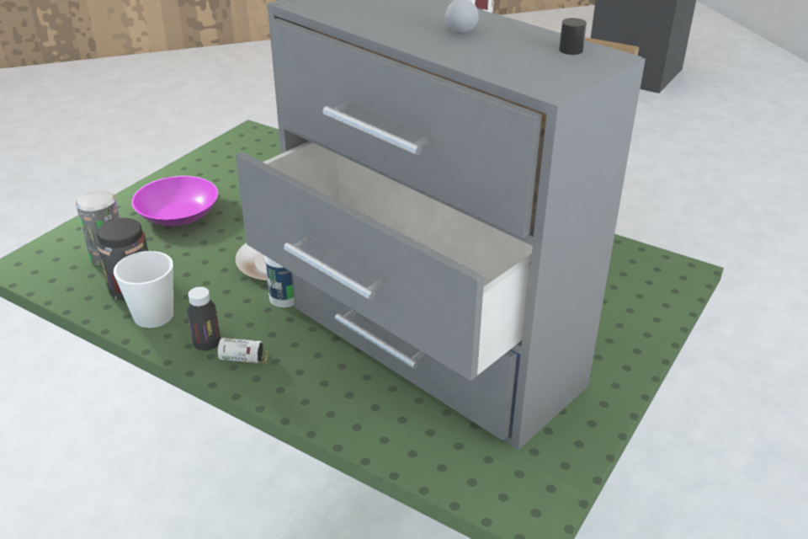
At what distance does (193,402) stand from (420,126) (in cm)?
141.4

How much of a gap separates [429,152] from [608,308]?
0.55m

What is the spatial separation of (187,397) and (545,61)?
60.89 inches

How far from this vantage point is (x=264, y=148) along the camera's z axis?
1.87 metres

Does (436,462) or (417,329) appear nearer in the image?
(417,329)

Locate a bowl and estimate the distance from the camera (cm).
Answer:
[175, 200], 168.1 cm

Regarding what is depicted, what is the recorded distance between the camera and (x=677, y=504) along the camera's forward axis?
1.94 m

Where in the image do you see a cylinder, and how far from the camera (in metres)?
[572,36], 0.968 metres

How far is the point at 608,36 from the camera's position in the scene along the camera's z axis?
374.9 centimetres

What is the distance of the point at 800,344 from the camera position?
239.0 cm

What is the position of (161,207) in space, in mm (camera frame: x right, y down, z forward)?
(-472, -120, 1663)

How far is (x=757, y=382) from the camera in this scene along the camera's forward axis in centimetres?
226.2

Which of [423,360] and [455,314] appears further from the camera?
[423,360]

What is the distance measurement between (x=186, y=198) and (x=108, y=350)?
42.2 cm

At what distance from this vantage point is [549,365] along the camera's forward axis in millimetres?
1125

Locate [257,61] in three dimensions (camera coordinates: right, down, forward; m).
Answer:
(-0.693, -0.979, 4.038)

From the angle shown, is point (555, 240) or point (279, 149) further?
point (279, 149)

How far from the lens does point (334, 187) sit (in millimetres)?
1325

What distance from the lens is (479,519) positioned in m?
1.07
